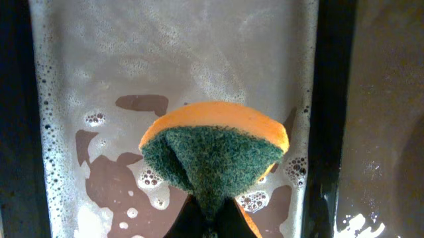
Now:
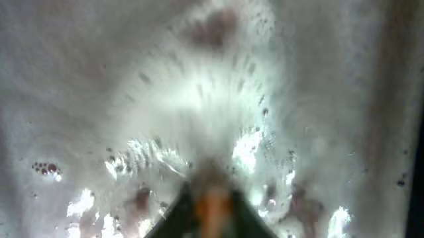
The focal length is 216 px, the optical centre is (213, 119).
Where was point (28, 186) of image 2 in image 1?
[78, 116]
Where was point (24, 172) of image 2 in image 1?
[76, 106]
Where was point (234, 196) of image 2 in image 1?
on the gripper
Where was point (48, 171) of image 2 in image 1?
[93, 105]
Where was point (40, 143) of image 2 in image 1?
[90, 86]
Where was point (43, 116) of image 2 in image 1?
[94, 68]
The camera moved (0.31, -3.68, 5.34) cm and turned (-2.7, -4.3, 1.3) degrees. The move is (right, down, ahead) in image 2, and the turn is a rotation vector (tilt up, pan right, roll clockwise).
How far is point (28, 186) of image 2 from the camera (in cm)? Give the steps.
Same point in image 1: (78, 116)
Lens distortion: small
Without the rotation = (78, 116) rotated by (2.7, 4.3, -1.3) degrees = (99, 109)
Shift in y = 109 - 186 = -77 px
Pixels from centre = 109 - 119 = -10 px
Depth = (focal length · move down - pixels from centre · move ahead) / shift = (216 · (-3.68) - (-10) · 5.34) / (-77) = (-794.88 - (-53.4)) / (-77) = -741.48 / (-77) = 9.6 cm
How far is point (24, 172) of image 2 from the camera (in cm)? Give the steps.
Same point in image 1: (76, 106)
Lens distortion: small
Without the rotation = (76, 106) rotated by (2.7, 4.3, -1.3) degrees = (97, 99)
Shift in x = 97 - 24 = 73 px
Pixels from centre = 97 - 213 = -116 px
Depth = (focal length · move right - pixels from centre · move ahead) / shift = (216 · 0.31 - (-116) · 5.34) / 73 = (66.96 - (-619.44)) / 73 = 686.4 / 73 = 9.4 cm
